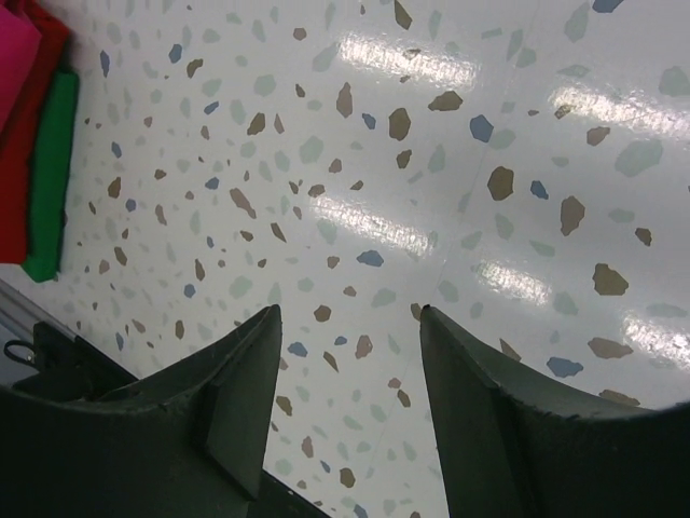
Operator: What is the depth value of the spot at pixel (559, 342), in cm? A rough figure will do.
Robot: 24 cm
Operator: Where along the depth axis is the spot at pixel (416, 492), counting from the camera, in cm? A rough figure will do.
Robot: 32 cm
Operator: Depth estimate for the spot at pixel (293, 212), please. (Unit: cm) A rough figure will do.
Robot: 31 cm
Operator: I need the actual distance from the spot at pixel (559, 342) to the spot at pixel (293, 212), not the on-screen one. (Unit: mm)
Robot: 194 mm
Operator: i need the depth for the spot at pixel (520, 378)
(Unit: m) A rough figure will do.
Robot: 0.09 m
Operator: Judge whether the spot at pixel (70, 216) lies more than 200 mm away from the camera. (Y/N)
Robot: Y
